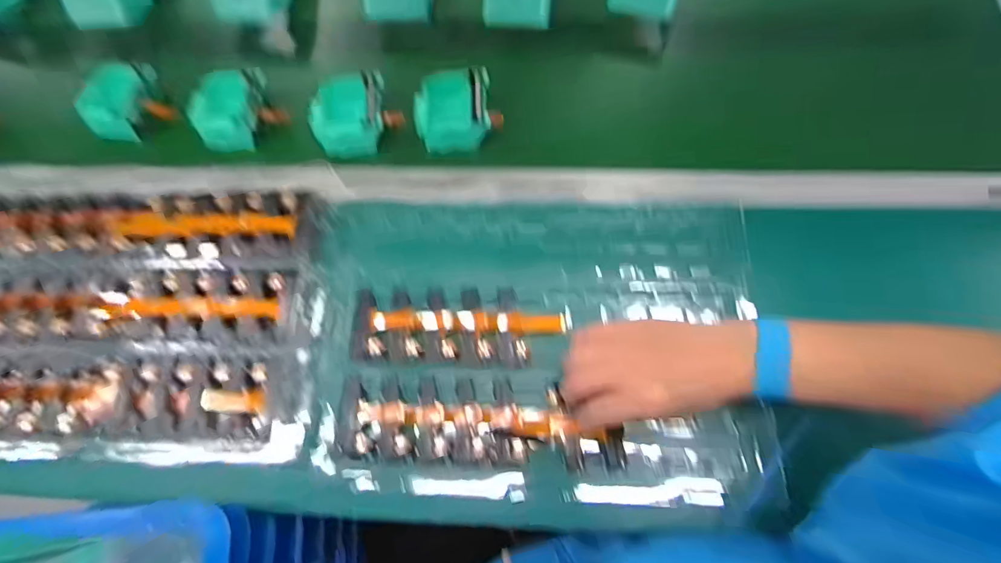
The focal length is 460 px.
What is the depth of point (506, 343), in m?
0.404
